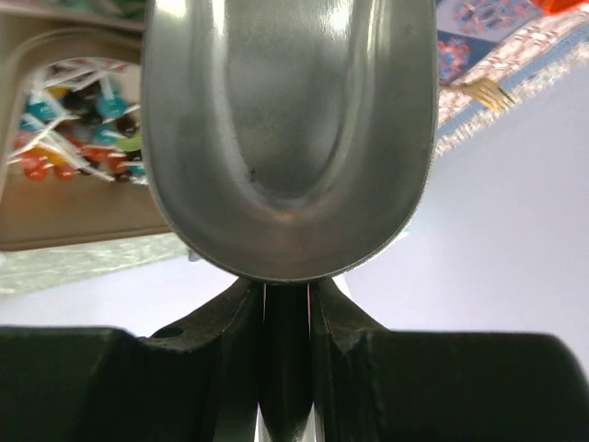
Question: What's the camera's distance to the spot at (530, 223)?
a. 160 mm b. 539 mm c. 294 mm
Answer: b

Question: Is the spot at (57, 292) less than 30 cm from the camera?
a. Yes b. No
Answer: b

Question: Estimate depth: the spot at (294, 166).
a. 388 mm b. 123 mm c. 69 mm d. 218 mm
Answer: b

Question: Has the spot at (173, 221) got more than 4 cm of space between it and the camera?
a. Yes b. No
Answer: a

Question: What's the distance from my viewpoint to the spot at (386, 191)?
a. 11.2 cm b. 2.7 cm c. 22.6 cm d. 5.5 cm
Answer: a

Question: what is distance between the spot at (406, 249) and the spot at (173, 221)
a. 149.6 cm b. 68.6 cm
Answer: b

